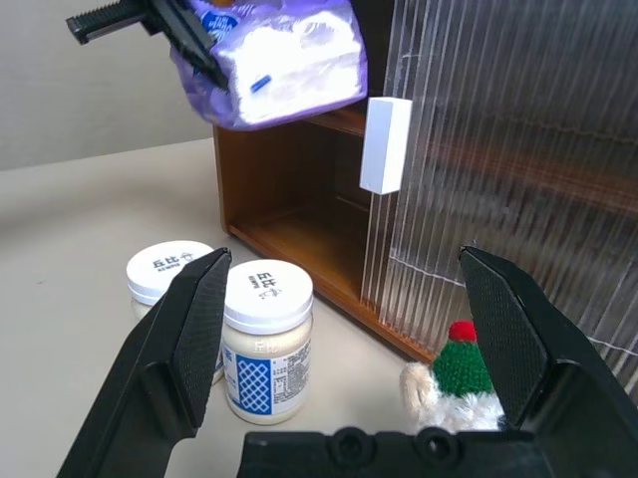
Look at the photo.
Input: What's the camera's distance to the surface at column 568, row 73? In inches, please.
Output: It's 6.6 inches away.
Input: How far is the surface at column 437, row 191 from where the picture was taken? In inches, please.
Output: Approximately 9.1 inches.
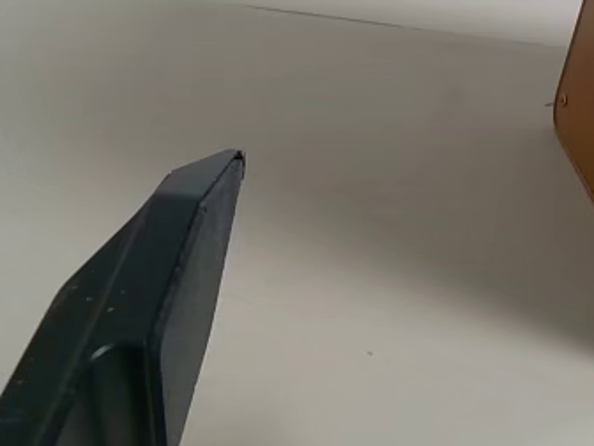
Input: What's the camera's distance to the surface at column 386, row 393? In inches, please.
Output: It's 6.8 inches away.
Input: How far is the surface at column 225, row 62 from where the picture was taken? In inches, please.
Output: Approximately 12.3 inches.
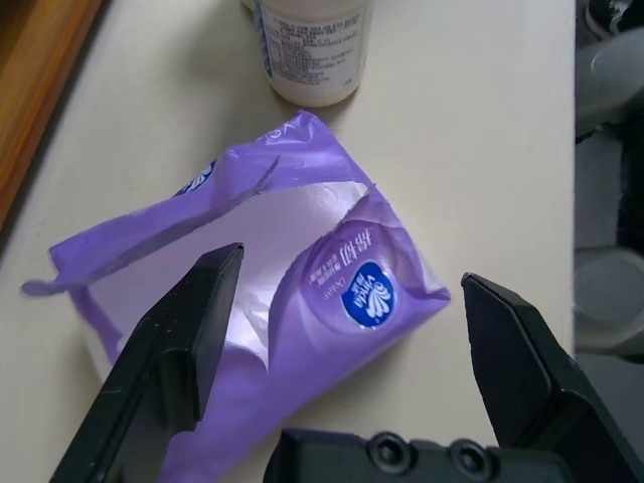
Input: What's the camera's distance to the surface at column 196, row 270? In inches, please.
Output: It's 3.5 inches away.
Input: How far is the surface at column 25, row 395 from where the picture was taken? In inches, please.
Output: Approximately 7.1 inches.
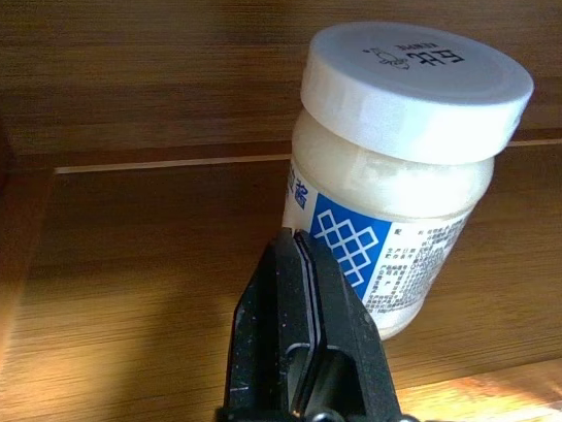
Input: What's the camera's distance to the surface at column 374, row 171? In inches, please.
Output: It's 4.2 inches away.
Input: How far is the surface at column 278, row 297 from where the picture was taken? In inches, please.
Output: Approximately 3.1 inches.
